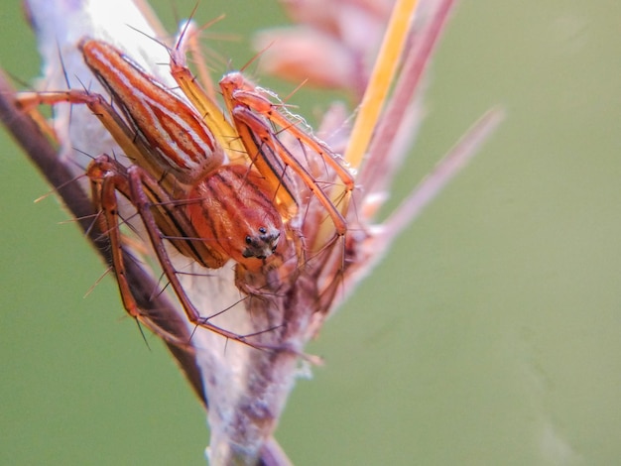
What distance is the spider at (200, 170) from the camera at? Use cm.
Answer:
3.7 cm
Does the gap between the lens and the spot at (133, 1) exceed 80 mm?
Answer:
nope
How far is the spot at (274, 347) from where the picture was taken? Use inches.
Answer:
1.4 in
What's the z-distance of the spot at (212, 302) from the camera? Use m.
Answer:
0.038 m
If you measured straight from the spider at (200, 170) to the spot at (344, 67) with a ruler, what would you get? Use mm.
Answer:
10 mm
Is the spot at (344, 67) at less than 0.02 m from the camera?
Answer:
nope
